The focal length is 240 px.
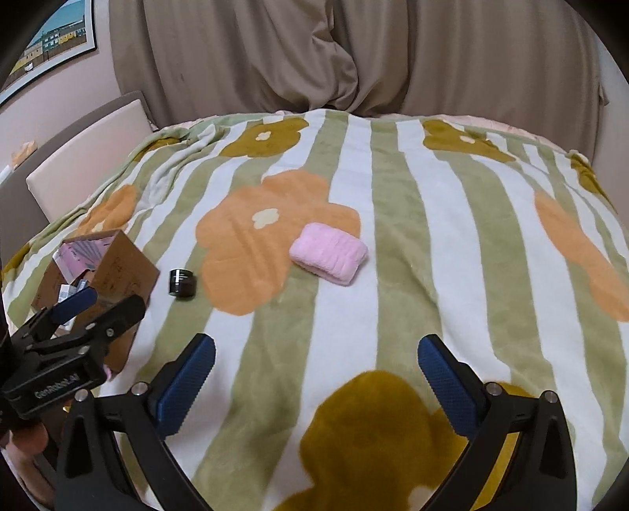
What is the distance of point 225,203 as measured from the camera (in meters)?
0.414

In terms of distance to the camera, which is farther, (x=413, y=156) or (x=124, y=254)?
(x=413, y=156)

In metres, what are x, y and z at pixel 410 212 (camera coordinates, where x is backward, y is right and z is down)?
(-0.294, 0.126, -0.074)

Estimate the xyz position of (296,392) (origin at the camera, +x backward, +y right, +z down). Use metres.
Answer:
(-0.203, -0.017, 0.115)

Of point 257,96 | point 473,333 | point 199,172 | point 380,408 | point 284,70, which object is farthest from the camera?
point 257,96

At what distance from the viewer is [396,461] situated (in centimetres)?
13.1

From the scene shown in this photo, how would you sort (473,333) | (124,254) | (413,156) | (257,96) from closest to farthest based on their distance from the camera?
(473,333)
(124,254)
(413,156)
(257,96)

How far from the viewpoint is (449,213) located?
0.276 meters

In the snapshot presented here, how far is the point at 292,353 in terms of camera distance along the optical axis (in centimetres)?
22.7

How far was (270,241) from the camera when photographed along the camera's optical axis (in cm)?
31.5

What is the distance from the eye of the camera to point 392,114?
70.3 centimetres

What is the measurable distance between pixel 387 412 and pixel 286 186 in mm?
368

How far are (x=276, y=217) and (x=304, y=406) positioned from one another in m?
0.252

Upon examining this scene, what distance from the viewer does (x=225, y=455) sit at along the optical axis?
153 millimetres

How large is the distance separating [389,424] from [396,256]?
0.599ft

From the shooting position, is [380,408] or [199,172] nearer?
[380,408]

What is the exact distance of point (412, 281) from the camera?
253 mm

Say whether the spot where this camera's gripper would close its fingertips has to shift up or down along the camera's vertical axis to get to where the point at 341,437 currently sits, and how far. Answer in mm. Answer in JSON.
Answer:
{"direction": "down", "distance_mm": 102}

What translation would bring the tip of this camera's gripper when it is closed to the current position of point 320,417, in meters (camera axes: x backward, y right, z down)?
(-0.055, 0.005, 0.095)

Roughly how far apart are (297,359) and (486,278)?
0.764ft

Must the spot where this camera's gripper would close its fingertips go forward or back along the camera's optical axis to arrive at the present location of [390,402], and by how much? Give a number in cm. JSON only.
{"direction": "forward", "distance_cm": 5.0}

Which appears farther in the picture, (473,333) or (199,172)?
(199,172)

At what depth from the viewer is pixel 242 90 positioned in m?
0.771

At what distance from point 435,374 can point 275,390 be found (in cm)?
16.4

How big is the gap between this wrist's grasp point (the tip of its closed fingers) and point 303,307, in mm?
134

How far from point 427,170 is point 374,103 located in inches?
21.10

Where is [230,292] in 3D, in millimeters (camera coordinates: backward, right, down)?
(-288, -105, 29)
